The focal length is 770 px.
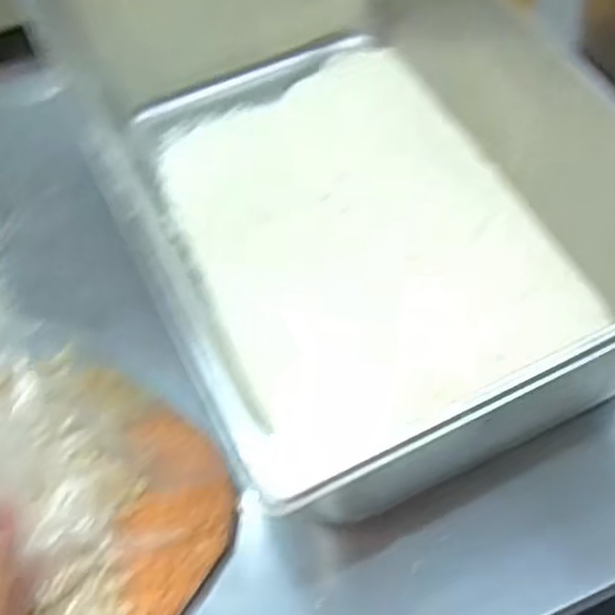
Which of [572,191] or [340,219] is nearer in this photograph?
[572,191]

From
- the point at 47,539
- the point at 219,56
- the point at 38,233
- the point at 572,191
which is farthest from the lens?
the point at 219,56

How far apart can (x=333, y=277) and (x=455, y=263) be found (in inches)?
3.97

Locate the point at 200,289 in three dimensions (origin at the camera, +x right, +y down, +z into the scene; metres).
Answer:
(-0.085, -0.014, 0.642)

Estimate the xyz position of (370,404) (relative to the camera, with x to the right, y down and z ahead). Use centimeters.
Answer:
(4.7, 7.2, 56.5)

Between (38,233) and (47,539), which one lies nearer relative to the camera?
(47,539)

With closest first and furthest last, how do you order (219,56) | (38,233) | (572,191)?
(572,191)
(38,233)
(219,56)

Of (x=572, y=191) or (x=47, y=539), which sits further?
(x=572, y=191)

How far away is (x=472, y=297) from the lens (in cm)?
60.6

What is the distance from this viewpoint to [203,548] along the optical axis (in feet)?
1.637

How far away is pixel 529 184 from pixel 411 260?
113 mm

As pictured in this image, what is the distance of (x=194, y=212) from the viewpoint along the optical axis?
2.297 feet

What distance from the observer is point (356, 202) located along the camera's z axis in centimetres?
68.4

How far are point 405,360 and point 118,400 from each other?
0.213 metres

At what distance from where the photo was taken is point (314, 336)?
0.615 m

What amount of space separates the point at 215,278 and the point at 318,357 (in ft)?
0.375

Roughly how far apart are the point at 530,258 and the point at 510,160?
0.289 ft

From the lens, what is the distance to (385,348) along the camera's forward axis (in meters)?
0.602

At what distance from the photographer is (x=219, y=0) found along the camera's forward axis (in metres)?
0.754

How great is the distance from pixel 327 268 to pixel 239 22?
28.2 cm

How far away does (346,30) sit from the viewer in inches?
31.85

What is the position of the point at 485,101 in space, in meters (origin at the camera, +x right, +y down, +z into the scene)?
(0.148, -0.170, 0.648)

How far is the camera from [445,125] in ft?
2.312
